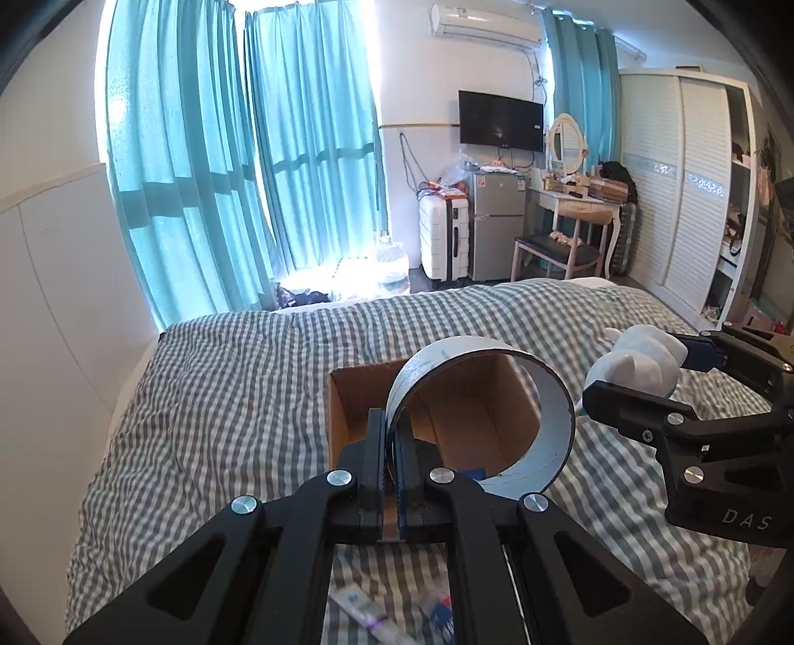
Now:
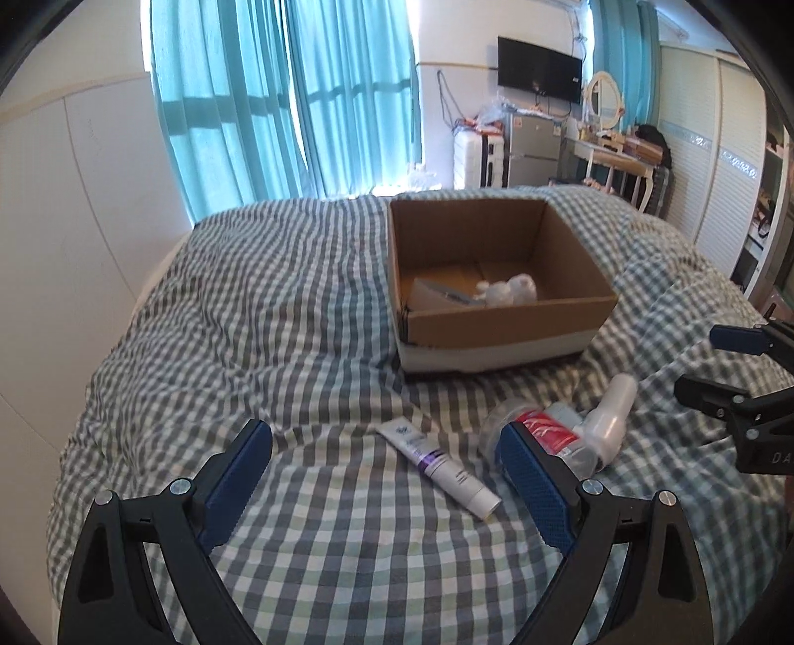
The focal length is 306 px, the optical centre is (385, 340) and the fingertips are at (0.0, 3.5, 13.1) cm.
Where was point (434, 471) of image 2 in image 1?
[379, 633]
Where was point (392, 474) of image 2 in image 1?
[345, 632]
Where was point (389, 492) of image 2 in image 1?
out of view
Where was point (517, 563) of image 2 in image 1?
out of view
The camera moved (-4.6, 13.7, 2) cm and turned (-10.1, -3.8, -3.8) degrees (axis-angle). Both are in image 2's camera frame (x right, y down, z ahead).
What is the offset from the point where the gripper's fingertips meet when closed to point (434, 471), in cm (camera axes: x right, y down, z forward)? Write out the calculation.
Match in image 1: (379, 633)
Lens distortion: too large to triangulate
Depth by eye ≈ 20.7 cm
Right of the camera ≈ 3.6 cm
Down from the camera ≈ 9.6 cm
Offset = (right, down, depth) − fingertips = (3.6, 9.6, 20.7) − (0.0, 3.5, 13.1) = (3.6, 6.1, 7.6) cm
Between the fingers? no
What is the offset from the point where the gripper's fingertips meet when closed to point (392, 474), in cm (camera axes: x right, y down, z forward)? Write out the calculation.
Match in image 1: (345, 632)
Lens distortion: too large to triangulate
Depth by eye ≈ 21.5 cm
Right of the camera ≈ 0.6 cm
Down from the camera ≈ 10.1 cm
Offset = (right, down, depth) − fingertips = (0.6, 10.1, 21.5) − (0.0, 3.5, 13.1) = (0.6, 6.6, 8.4) cm
Between the fingers? no
